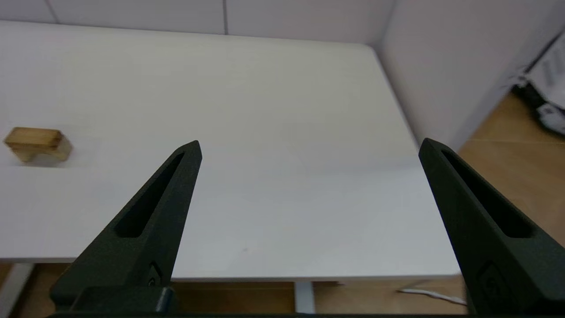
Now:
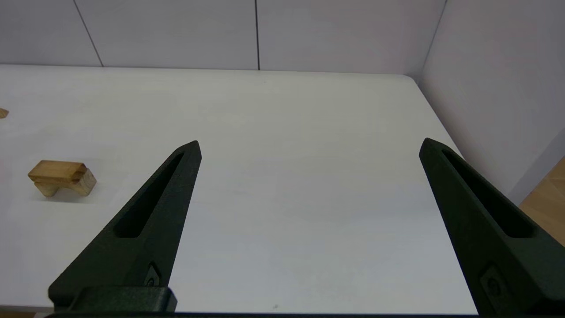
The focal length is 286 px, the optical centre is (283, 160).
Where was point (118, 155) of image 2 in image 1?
[91, 121]
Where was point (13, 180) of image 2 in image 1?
out of view
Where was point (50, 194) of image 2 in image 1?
[28, 159]
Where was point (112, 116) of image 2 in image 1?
[79, 81]
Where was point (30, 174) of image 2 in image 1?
[7, 141]
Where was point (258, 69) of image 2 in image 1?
[226, 33]
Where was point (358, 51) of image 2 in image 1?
[322, 19]
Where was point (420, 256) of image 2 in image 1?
[359, 208]
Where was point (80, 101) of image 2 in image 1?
[40, 63]
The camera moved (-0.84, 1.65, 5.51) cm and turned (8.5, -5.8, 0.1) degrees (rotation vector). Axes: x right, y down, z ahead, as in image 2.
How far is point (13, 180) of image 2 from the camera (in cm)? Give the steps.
Match in image 1: out of view, so can't triangulate
Depth ≈ 41.2 cm
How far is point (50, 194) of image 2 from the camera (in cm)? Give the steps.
Match in image 1: (28, 159)
Lens distortion: small
Without the rotation = (28, 159) rotated by (-8.5, 5.8, -0.1) degrees = (74, 201)
Disparity in x = 74 - 50 = 24 px
Pixels from centre = 74 - 283 = -209 px
Depth = (focal length · move right - pixels from centre · move ahead) / disparity = (286 · (-0.84) - (-209) · 5.51) / 24 = (-240.24 - (-1151.59)) / 24 = 911.35 / 24 = 38.0 cm
